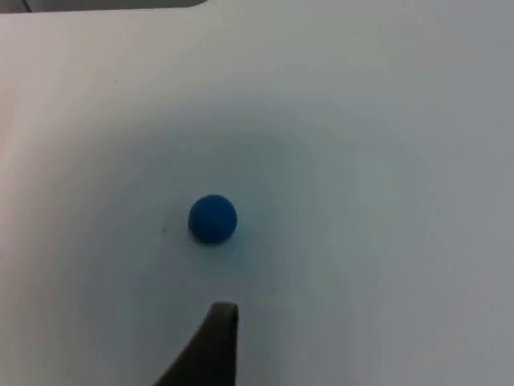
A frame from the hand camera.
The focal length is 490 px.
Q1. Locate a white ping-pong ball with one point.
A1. No white ping-pong ball visible

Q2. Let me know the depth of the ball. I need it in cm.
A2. 43.3cm

